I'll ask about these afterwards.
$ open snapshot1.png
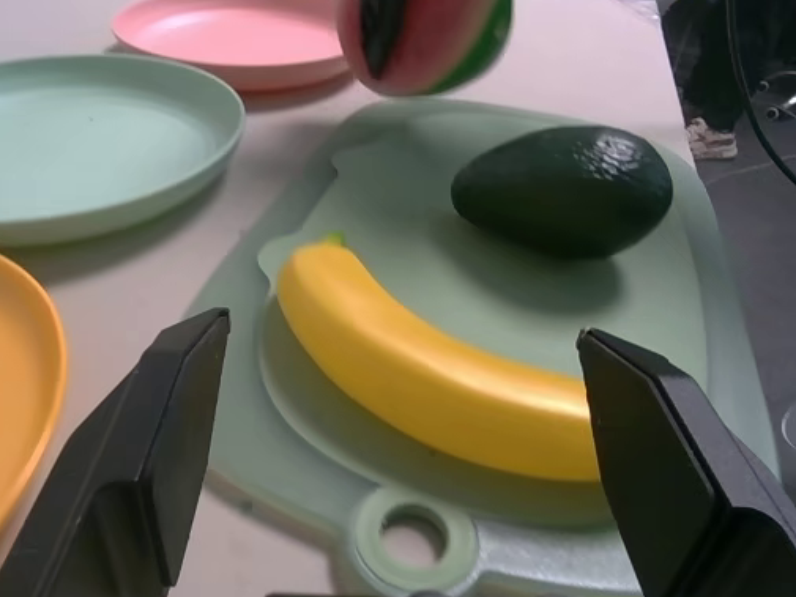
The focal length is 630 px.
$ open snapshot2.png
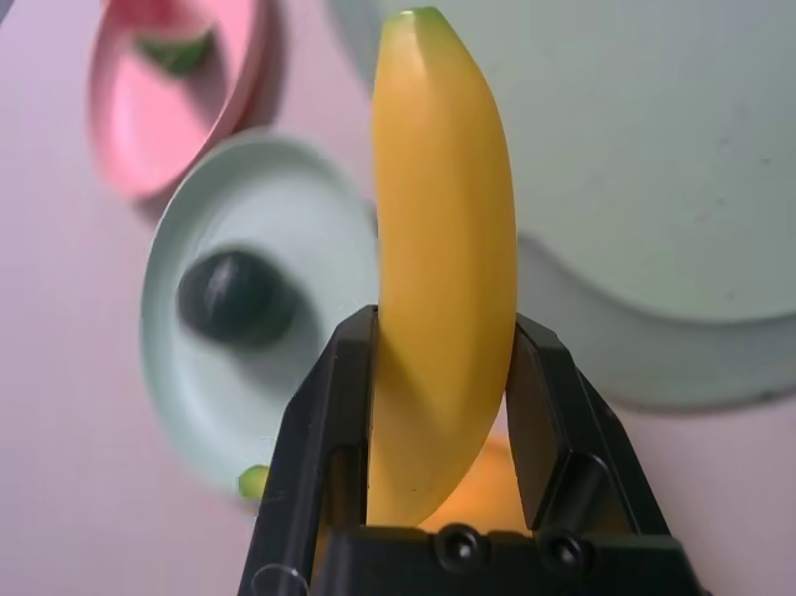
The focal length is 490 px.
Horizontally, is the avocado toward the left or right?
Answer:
left
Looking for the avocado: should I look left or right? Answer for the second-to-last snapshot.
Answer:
right
